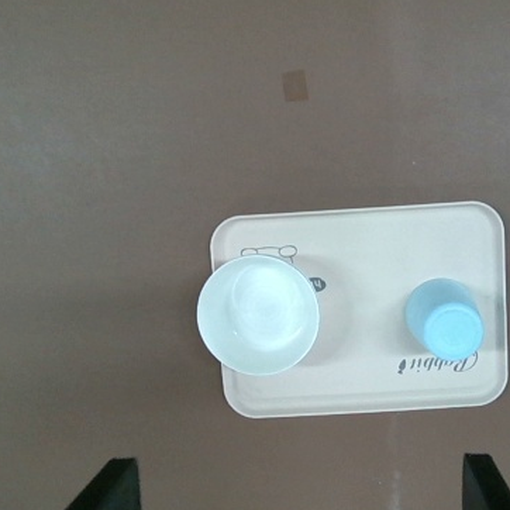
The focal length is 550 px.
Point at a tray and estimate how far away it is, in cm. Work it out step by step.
Pixel: (364, 257)
Edge pixels: (355, 210), (367, 411)
Span in the image = √((367 - 355)² + (411 - 210)²) = 201 px
Real span ≈ 22.0 cm
Depth = focal length · real span / span in the image = 550 · 22.0 / 201 = 60.2 cm
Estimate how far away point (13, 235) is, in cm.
58.4
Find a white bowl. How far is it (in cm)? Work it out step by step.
Pixel: (257, 309)
Edge pixels: (197, 314), (319, 314)
Span in the image = 319 - 197 = 122 px
Real span ≈ 11.9 cm
Depth = focal length · real span / span in the image = 550 · 11.9 / 122 = 53.6 cm
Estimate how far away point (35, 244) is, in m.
0.585
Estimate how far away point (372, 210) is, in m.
0.573
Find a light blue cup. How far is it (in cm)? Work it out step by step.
Pixel: (444, 323)
Edge pixels: (413, 333), (476, 306)
Span in the image = √((476 - 413)² + (333 - 306)²) = 69 px
Real span ≈ 6.5 cm
Depth = focal length · real span / span in the image = 550 · 6.5 / 69 = 51.8 cm
